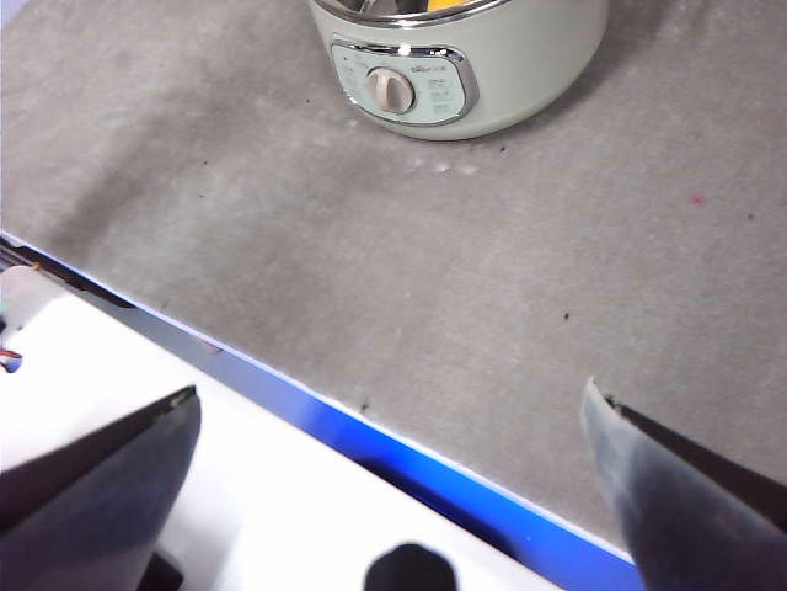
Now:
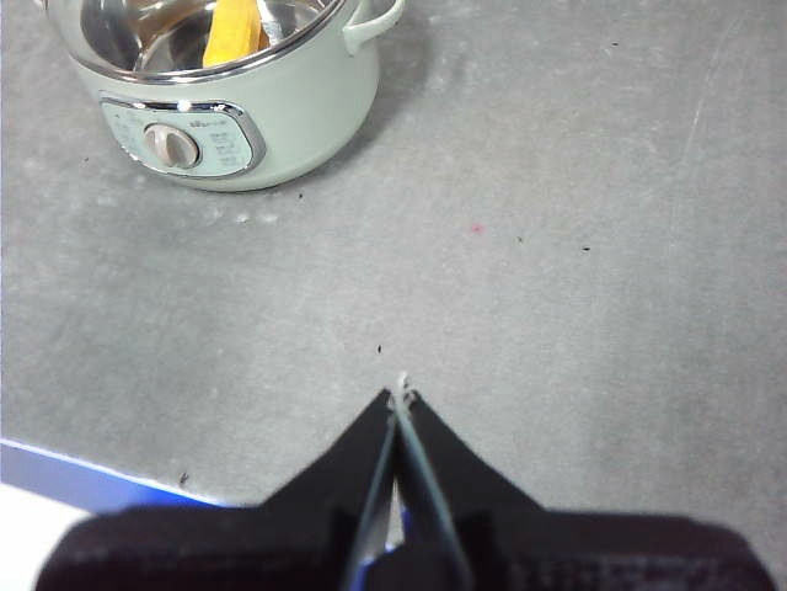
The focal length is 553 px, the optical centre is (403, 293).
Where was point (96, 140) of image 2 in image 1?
[317, 84]
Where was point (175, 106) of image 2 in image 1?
[396, 50]
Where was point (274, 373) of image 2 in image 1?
[456, 323]
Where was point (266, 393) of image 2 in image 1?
[446, 341]
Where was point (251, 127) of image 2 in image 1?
[469, 74]
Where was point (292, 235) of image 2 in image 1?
[488, 189]
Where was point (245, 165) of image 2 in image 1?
[455, 114]
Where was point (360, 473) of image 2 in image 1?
on the gripper
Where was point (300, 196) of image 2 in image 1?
[502, 149]
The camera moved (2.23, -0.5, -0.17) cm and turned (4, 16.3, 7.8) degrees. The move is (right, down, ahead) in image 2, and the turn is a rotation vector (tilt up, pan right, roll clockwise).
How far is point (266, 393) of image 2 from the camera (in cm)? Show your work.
In image 1: (446, 341)
Lens distortion: small
With the camera's turn undone = (446, 341) rotated by (-4, -16.3, -7.8) degrees = (296, 386)
Shift in x = 296 − 266 = 30 px
Pixels from centre = 296 − 403 = -107 px
Depth = (focal length × move right − pixels from centre × move ahead) ÷ shift = (553 × 2.23 − (-107) × (-0.17)) ÷ 30 = (1233.19 − 18.19) ÷ 30 = 1215 ÷ 30 = 40.5 cm
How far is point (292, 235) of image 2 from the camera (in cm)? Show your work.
In image 1: (488, 189)
Lens distortion: small
With the camera's turn undone = (488, 189) rotated by (-4, -16.3, -7.8) degrees = (318, 229)
Shift in x = 318 − 292 = 26 px
Pixels from centre = 318 − 403 = -85 px
Depth = (focal length × move right − pixels from centre × move ahead) ÷ shift = (553 × 2.23 − (-85) × (-0.17)) ÷ 26 = (1233.19 − 14.45) ÷ 26 = 1218.74 ÷ 26 = 46.9 cm
